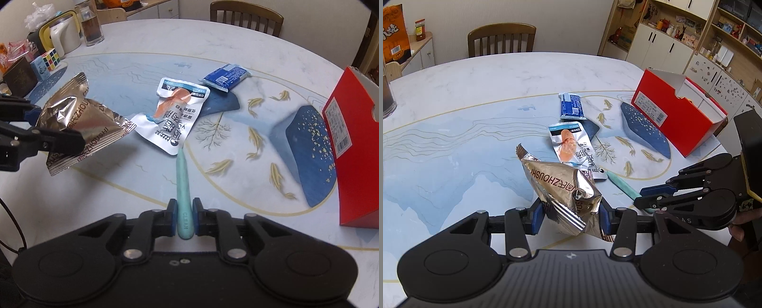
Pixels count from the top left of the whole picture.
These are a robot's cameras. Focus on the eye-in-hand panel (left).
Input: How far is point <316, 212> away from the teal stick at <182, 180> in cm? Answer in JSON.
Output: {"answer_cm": 16.2}
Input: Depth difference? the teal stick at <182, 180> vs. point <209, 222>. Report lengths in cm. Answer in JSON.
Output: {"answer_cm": 7.5}
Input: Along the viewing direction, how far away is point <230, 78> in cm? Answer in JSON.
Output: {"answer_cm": 25.2}
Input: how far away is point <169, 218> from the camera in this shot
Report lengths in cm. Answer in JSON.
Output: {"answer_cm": 10.1}
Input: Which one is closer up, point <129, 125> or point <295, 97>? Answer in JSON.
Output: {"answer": "point <129, 125>"}
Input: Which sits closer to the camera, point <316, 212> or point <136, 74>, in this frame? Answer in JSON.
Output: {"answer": "point <316, 212>"}
